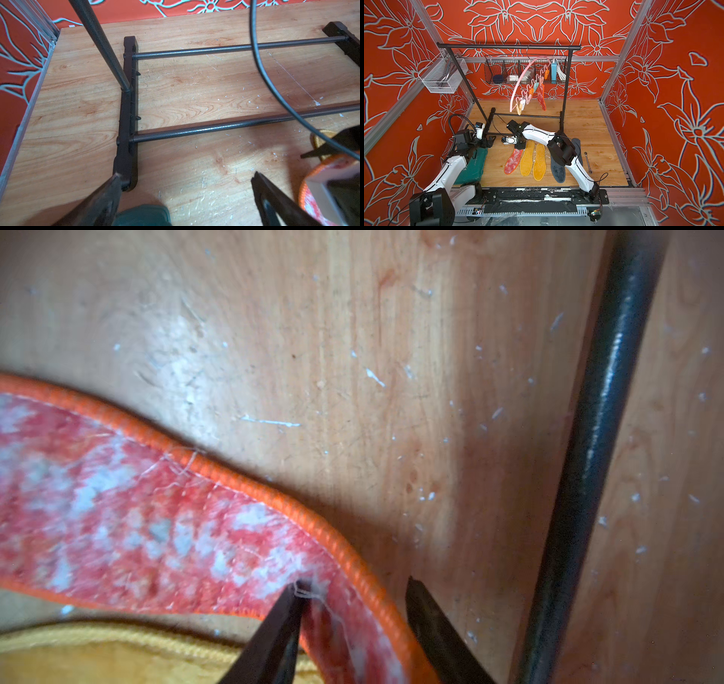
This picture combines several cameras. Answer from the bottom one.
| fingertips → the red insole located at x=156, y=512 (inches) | 3 |
